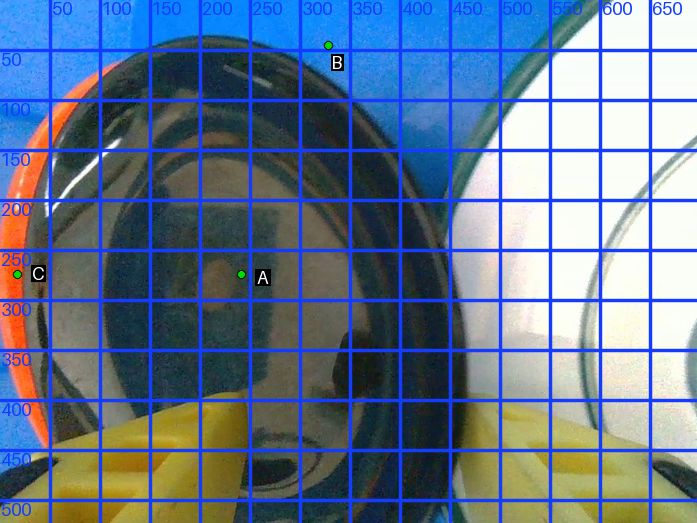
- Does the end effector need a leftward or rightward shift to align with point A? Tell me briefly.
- Easy: left.
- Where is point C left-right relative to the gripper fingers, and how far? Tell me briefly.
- From here, 11.2 centimetres to the left.
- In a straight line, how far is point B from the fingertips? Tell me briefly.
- 11.6 centimetres from the fingertips.
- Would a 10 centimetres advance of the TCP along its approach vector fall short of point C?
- No
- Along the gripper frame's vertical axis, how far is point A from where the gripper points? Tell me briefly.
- Nudge it 2.1 centimetres up.
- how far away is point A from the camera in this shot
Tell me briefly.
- It's roughly 10.8 centimetres from the lens.
